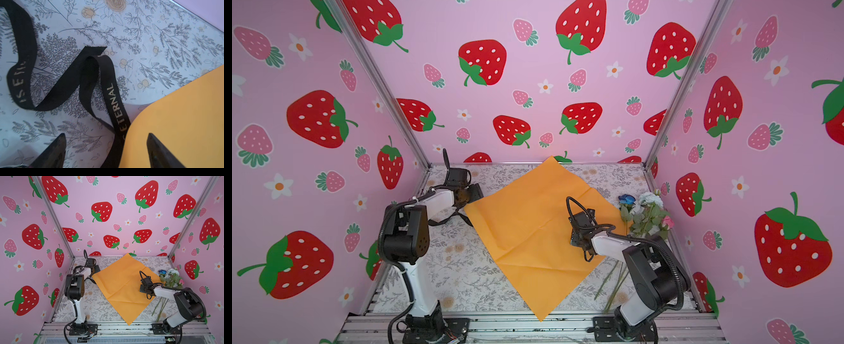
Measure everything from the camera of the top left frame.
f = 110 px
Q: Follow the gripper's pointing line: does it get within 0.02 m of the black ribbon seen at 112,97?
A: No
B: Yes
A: B
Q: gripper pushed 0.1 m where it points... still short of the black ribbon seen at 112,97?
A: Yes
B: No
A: B
